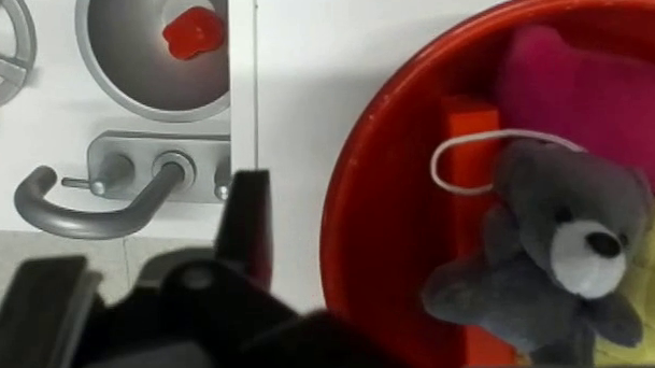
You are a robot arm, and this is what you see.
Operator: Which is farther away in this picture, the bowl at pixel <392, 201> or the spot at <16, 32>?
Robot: spot at <16, 32>
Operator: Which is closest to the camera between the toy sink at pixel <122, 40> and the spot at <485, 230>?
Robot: spot at <485, 230>
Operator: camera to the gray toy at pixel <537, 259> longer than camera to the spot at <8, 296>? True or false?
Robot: true
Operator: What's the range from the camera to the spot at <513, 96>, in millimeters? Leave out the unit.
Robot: 228
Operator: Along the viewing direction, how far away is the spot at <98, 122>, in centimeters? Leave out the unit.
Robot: 68.1
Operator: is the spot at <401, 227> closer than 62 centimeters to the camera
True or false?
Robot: true
